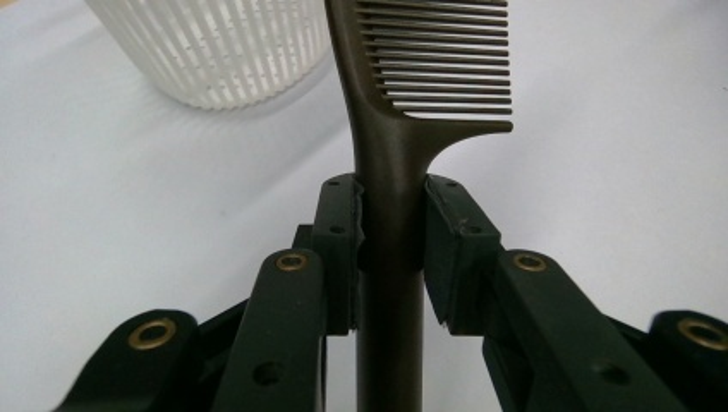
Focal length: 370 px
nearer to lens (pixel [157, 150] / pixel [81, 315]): Pixel [81, 315].
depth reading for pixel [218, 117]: 213 millimetres.
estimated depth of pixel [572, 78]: 232 millimetres.
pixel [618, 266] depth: 182 millimetres.
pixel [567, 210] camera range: 194 millimetres.
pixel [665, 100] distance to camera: 227 millimetres.
